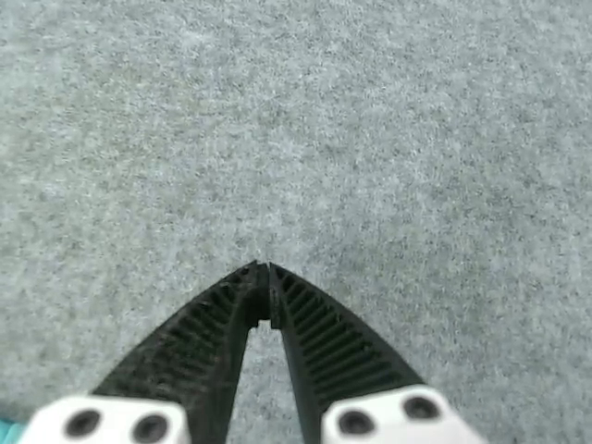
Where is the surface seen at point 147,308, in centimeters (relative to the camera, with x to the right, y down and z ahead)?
(-5.9, 3.8, 17.3)

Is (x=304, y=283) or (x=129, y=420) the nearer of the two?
(x=129, y=420)

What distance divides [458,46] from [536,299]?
0.136 meters

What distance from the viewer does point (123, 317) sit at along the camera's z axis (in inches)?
6.77

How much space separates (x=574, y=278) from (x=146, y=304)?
196 mm

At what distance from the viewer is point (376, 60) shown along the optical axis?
217mm

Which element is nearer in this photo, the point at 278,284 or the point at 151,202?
the point at 278,284

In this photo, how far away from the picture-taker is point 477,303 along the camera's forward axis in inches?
7.54

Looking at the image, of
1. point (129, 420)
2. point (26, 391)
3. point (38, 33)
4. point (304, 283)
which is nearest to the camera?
point (129, 420)

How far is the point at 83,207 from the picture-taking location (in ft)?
0.595

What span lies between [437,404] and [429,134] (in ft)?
0.522

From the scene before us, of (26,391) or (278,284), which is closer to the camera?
(278,284)

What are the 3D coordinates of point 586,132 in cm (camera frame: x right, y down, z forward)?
(15.7, -4.4, 22.2)

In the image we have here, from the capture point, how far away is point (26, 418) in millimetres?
160

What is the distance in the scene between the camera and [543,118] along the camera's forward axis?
22.2cm

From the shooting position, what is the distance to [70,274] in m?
0.175

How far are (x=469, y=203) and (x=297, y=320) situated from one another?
13.2 cm

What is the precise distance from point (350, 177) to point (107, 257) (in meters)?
0.113

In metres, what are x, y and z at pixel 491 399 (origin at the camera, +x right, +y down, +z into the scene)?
(0.086, 0.079, 0.181)

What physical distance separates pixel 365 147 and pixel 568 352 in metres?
0.131

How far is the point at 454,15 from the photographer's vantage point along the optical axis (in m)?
0.233

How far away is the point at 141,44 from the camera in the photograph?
0.665ft

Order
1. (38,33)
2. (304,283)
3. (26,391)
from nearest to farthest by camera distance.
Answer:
(304,283) → (26,391) → (38,33)
